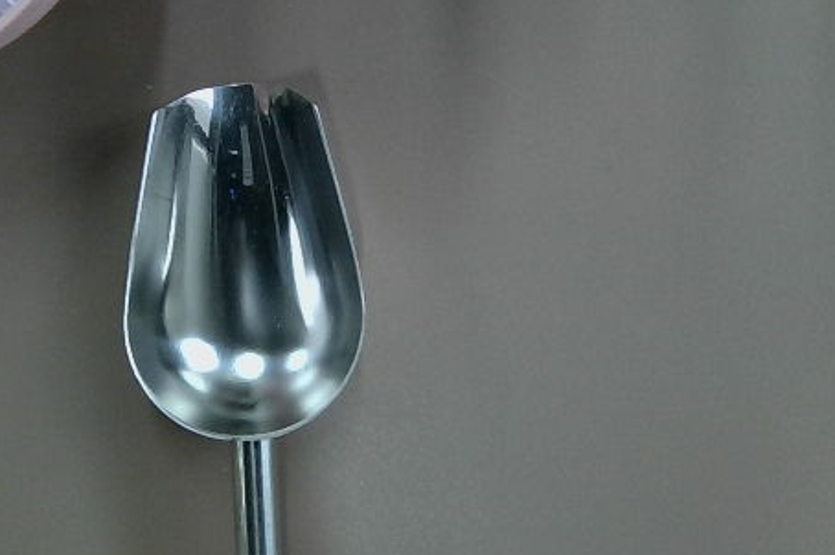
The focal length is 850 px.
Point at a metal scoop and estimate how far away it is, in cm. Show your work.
Position in the image: (245, 309)
Edges: (132, 366), (343, 385)
Size in pixels = √((343 − 132)² + (385 − 366)²) = 212 px
True size ≈ 8.4 cm
Distance = focal length × true size / size in pixels = 850 × 8.4 / 212 = 33.7 cm
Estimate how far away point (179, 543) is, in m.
0.393
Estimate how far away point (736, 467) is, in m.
0.380
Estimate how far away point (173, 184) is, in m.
0.350
